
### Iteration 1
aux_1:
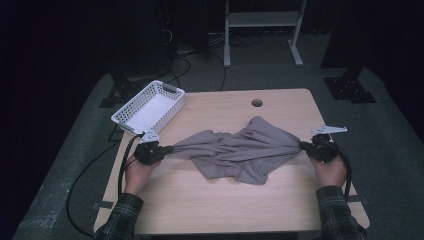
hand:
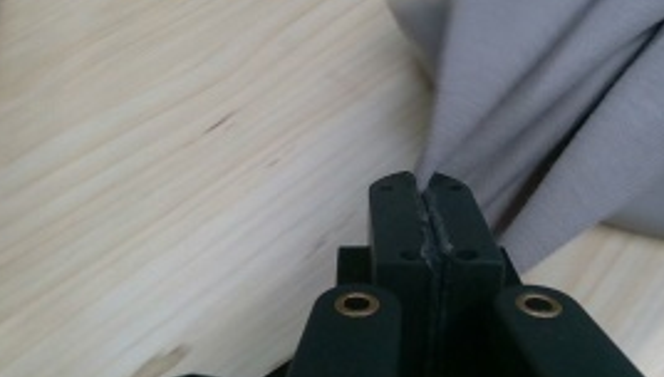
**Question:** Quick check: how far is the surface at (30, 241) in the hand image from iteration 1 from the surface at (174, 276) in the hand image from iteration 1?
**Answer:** 47 mm

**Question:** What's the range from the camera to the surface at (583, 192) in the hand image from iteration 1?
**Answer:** 134 mm


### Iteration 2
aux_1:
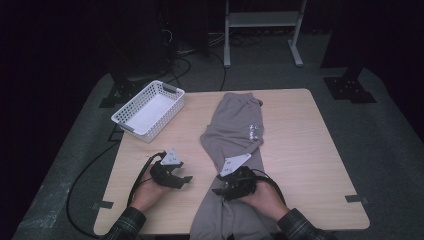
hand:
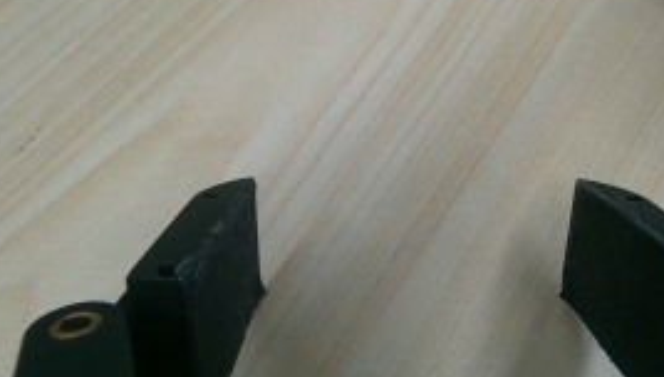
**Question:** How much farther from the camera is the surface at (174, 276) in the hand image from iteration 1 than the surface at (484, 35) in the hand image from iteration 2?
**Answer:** 24 mm

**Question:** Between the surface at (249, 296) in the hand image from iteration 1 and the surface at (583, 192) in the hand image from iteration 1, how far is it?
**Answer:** 95 mm

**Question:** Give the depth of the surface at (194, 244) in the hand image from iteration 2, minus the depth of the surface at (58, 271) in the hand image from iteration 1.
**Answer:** -86 mm

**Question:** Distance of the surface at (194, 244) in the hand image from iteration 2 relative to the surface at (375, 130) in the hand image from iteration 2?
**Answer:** 62 mm

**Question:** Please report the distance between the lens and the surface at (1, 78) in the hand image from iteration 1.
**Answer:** 203 mm

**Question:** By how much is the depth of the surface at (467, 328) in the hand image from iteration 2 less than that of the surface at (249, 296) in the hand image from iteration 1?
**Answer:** 50 mm

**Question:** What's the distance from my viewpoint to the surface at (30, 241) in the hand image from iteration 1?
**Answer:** 167 mm

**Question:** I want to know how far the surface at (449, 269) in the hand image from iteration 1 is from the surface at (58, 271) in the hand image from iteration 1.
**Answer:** 128 mm

